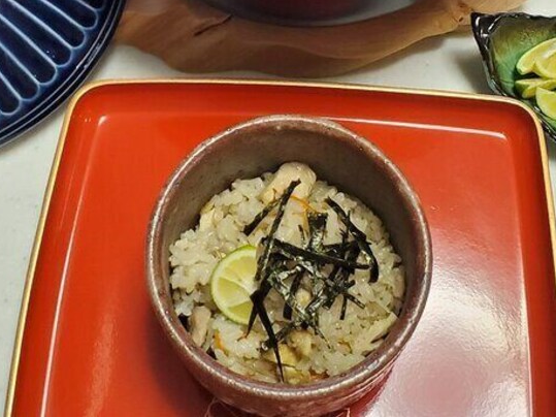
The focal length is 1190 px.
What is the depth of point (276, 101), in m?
0.589
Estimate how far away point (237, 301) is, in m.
0.492
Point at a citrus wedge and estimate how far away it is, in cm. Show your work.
Pixel: (235, 283)
Edge pixels: (230, 319), (240, 247)
Apparent span = sqrt((240 - 230)^2 + (319 - 247)^2) = 73 px
True span ≈ 3.0 cm
Distance from the camera = focal length * true span / apparent span = 1190 * 3.0 / 73 = 48.9 cm
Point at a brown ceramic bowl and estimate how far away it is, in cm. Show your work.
Pixel: (337, 171)
Edge pixels: (284, 116), (298, 413)
Apparent span = sqrt((298 - 284)^2 + (413 - 116)^2) = 297 px
True span ≈ 12.6 cm
Distance from the camera = focal length * true span / apparent span = 1190 * 12.6 / 297 = 50.5 cm
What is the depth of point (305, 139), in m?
0.521
